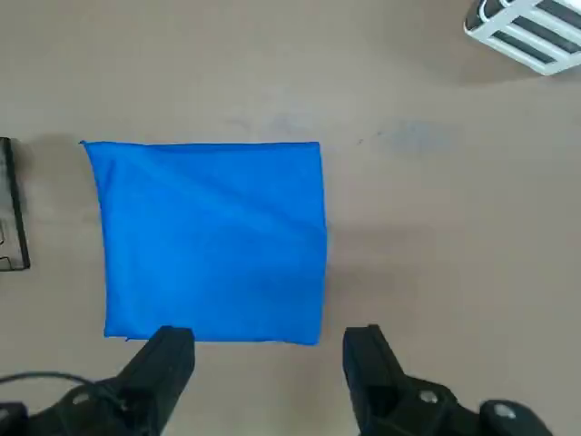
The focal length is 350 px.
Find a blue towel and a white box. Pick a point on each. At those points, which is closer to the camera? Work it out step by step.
Blue towel: at (213, 240), depth ≈ 60.0 cm
White box: at (531, 27), depth ≈ 47.2 cm
Depths: 47.2 < 60.0
Answer: white box
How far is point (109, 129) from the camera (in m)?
0.577
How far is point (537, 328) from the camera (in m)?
0.621
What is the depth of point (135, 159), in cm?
58.1
